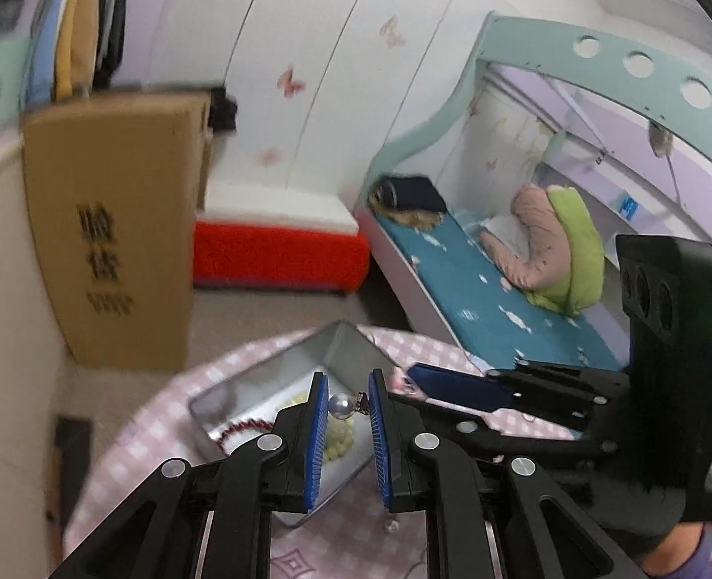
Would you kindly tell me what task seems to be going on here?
The gripper seems to be picking up or moving a small, shiny silver item above a metal tray.

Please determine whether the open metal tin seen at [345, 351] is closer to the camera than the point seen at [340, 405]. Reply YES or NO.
NO

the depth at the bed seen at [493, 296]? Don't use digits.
forty-eight inches

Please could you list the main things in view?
In view are a black gripper with blue pads, a small silver item, a metal tray with beaded-looking items in it, a checked tablecloth, a cardboard box, a bed with bedding, and some hanging clothes.

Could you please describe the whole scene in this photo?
A black gripper with blue pads is holding a small, shiny silver item over a metal tray on a table with a pink and white checked cloth. Behind it are a tall cardboard box, a red piece with a white top against a panelled wall decorated with butterflies, and a bed with teal bedding and a pale green frame.

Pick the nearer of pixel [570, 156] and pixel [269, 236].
pixel [269, 236]

